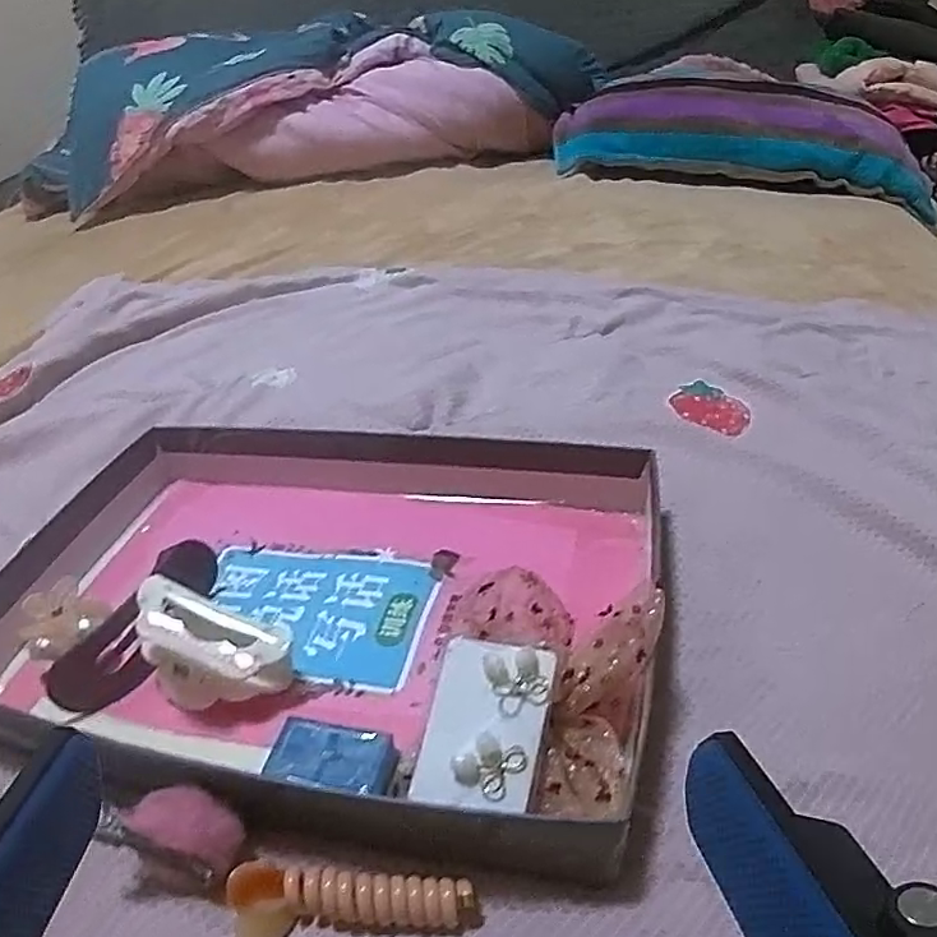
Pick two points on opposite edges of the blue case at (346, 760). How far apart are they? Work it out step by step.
Actual span ≈ 4.6 cm
Opposite edges: (270, 747), (397, 770)
Apparent span = √((397 − 270)² + (770 − 747)²) = 129 px
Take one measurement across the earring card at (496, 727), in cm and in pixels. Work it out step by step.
Actual span ≈ 4.1 cm
Opposite edges: (427, 714), (541, 737)
Apparent span = √((541 − 427)² + (737 − 714)²) = 116 px
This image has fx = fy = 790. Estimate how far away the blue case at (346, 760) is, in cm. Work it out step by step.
Distance from the camera = focal length × actual span / apparent span = 790 × 4.6 / 129 = 28.2 cm
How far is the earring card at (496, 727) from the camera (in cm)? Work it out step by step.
Distance from the camera = focal length × actual span / apparent span = 790 × 4.1 / 116 = 27.9 cm
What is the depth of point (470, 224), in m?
0.933
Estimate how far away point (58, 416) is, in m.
0.547
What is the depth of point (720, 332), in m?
0.579
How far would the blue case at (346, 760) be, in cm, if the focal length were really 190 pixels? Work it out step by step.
Distance from the camera = focal length × actual span / apparent span = 190 × 4.6 / 129 = 6.8 cm
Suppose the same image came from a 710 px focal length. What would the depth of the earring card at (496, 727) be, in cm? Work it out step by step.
Distance from the camera = focal length × actual span / apparent span = 710 × 4.1 / 116 = 25.1 cm
